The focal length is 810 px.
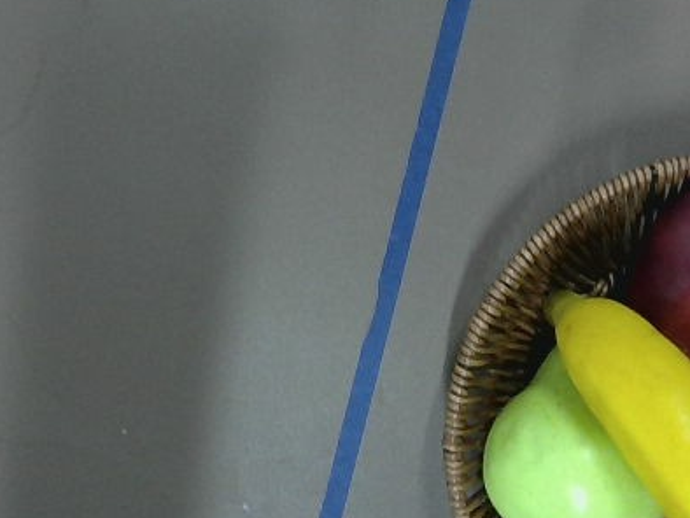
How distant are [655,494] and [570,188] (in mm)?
141

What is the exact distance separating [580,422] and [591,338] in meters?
0.034

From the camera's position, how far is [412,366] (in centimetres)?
36.8

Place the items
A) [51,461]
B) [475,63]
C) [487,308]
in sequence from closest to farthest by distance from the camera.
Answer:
[487,308]
[475,63]
[51,461]

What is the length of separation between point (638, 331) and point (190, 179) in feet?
0.642

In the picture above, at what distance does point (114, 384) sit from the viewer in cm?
37.0

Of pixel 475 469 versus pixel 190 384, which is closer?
pixel 475 469

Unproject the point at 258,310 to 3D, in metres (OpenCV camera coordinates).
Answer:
(-0.038, 0.023, 0.365)

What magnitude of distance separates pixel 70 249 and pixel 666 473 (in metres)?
0.255

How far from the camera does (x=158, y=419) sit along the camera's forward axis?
372mm

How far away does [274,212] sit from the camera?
0.358 metres

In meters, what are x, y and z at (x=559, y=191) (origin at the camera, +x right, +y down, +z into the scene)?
(0.096, -0.030, 0.357)

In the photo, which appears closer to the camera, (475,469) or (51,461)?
(475,469)

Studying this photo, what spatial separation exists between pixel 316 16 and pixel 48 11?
0.115m

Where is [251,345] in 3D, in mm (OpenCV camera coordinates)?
(-42, 38, 367)

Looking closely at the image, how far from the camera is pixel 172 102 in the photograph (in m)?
0.351

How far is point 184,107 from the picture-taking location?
35.1 centimetres

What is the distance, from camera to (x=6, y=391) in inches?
14.58

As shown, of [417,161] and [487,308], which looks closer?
[487,308]

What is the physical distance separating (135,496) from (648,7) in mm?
316

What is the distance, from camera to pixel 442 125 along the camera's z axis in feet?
1.156

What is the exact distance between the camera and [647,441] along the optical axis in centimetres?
26.4

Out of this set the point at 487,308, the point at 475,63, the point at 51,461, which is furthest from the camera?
the point at 51,461
